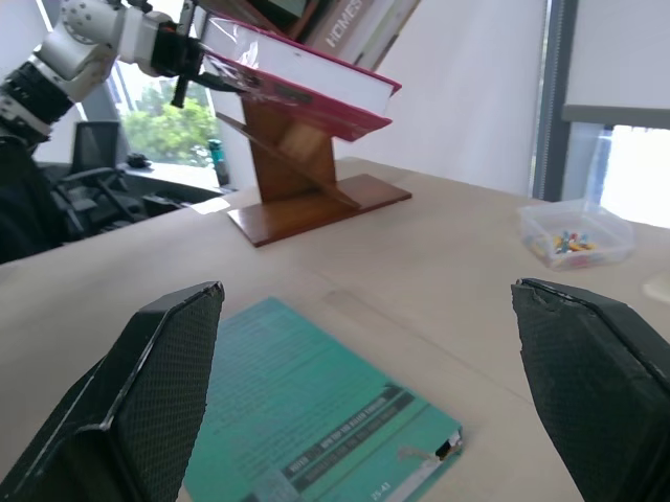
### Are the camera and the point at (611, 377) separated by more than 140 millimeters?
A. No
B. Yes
A.

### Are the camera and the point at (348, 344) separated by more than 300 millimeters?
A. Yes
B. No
A.

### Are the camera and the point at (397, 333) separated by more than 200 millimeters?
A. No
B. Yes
B.

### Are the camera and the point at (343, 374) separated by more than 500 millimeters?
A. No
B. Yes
A.

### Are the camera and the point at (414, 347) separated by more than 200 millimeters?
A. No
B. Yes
B.

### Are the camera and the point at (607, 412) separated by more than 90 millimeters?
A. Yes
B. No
B.

